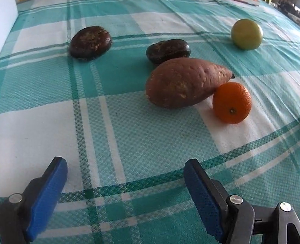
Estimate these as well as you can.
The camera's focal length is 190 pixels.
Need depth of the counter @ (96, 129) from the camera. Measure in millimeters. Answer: The counter @ (96, 129) sits about 135 mm away.
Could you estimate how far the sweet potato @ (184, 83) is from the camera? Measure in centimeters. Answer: The depth is 13.1 cm.
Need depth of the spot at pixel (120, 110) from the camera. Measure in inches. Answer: It's 5.9 in away.
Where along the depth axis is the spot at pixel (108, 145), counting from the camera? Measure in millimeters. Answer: Around 129 mm.
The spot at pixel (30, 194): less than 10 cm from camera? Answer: yep
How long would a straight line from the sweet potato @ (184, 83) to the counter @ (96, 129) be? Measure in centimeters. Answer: Around 7.3 cm, point to point.
